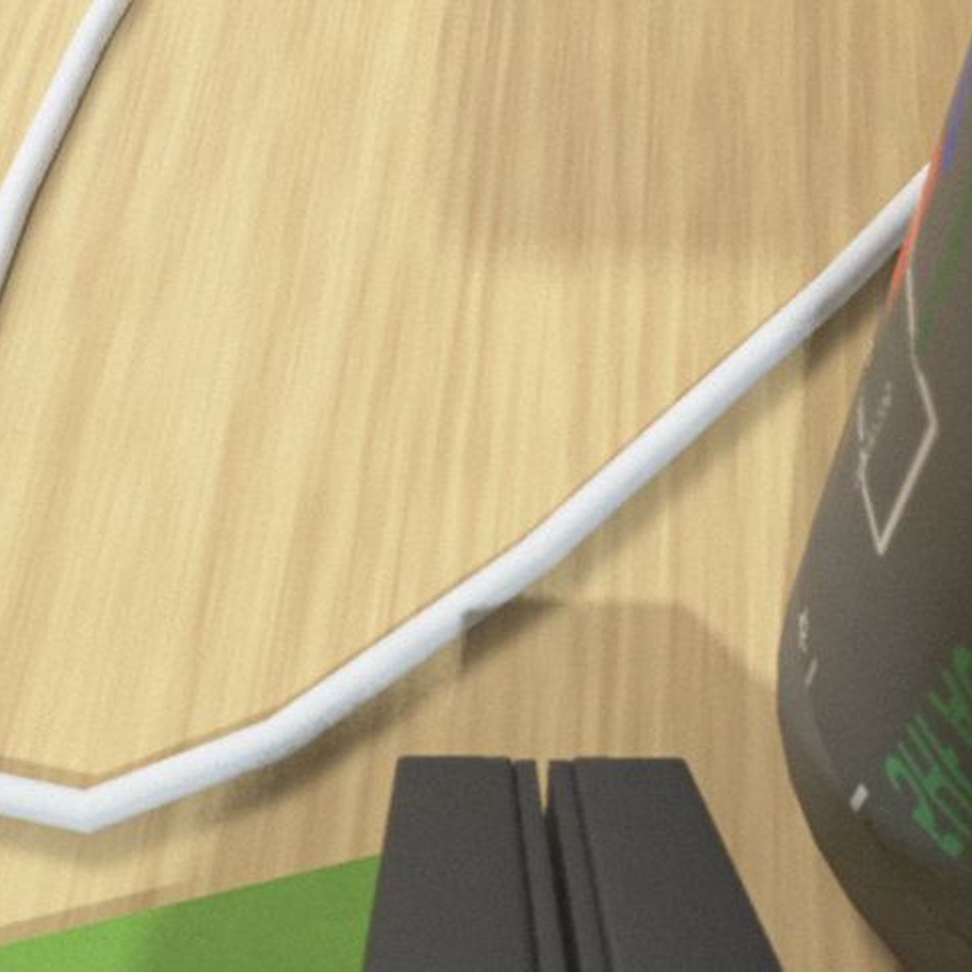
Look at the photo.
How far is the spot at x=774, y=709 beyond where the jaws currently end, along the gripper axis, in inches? 1 inch
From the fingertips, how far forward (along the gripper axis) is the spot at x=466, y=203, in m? 0.08 meters
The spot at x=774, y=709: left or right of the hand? right
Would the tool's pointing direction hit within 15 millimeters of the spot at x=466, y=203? no
